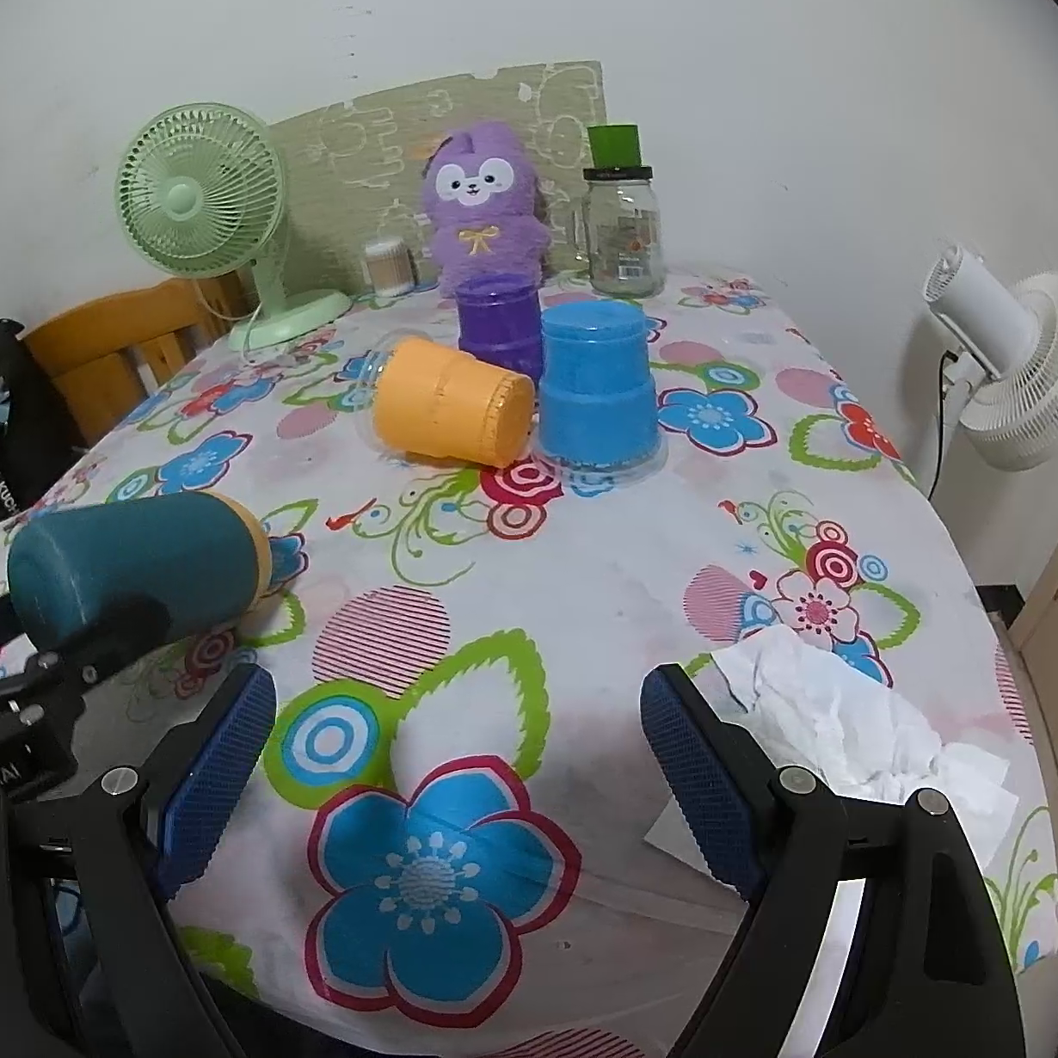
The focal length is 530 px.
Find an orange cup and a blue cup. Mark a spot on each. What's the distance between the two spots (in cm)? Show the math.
Orange cup: at (444, 403), depth ≈ 26.8 cm
Blue cup: at (597, 399), depth ≈ 24.2 cm
Gap in the image plane ≈ 7.4 cm
Depth gap = 26.8 − 24.2 = 2.6 cm
Distance = √(gap in the image plane² + depth gap²) = √(7.4² + 2.6²) = 7.8 cm
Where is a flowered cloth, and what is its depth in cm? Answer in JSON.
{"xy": [434, 870], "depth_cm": 13.9}
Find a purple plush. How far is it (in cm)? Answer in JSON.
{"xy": [482, 178], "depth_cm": 50.4}
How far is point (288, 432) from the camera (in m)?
0.387
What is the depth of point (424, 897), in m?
0.132
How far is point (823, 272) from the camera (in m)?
0.519
